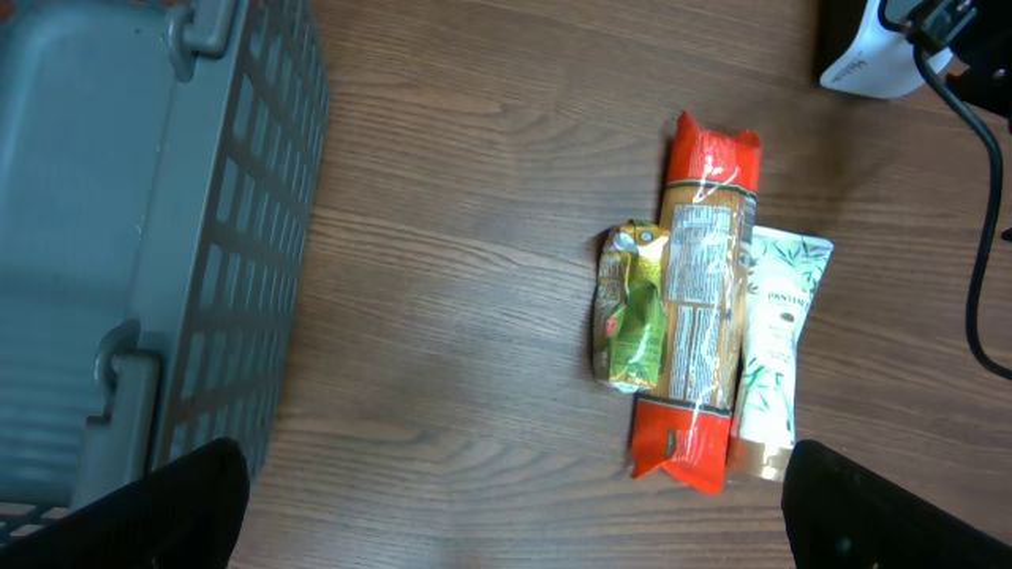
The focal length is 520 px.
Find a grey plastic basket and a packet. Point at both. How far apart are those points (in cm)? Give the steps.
Grey plastic basket: at (114, 165), depth ≈ 40.4 cm
Packet: at (630, 318), depth ≈ 38.9 cm
Offset across the image ≈ 42.3 cm
Depth offset = 40.4 − 38.9 = 1.5 cm
Distance = √(offset across the image² + depth offset²) = √(42.3² + 1.5²) = 42.3 cm
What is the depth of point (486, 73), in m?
0.449
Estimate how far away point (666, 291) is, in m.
0.416
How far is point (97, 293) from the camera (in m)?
0.395
